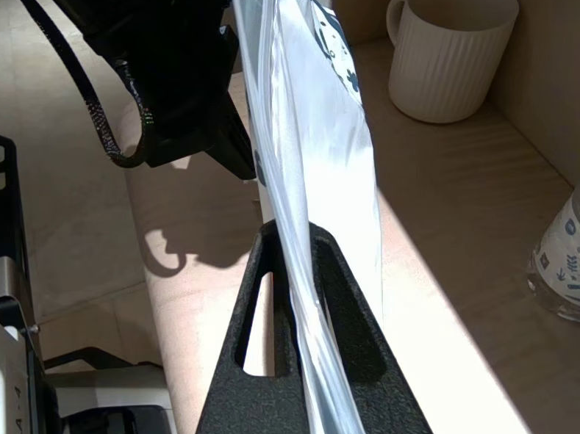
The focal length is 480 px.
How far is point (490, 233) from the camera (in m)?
0.369
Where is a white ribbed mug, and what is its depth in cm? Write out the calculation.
Pixel: (445, 51)
Edge pixels: (393, 54), (503, 54)
Size in the image = 503 − 393 = 110 px
Actual size ≈ 8.8 cm
Depth = focal length × actual size / size in the image = 480 × 8.8 / 110 = 38.4 cm
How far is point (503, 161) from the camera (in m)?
0.411
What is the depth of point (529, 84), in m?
0.400
